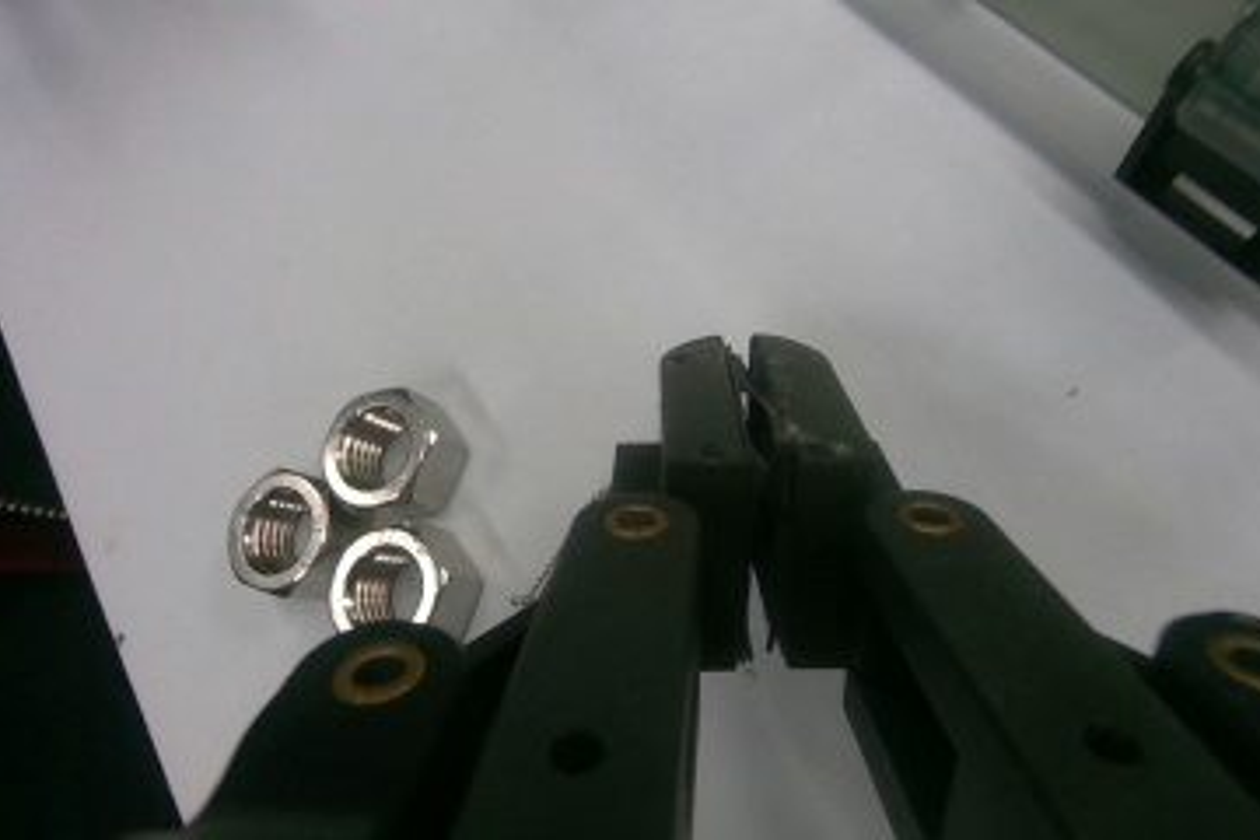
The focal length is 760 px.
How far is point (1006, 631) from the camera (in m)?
0.059
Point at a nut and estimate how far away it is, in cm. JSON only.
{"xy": [397, 446], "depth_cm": 13.6}
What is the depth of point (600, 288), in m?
0.137
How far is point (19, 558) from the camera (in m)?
0.176
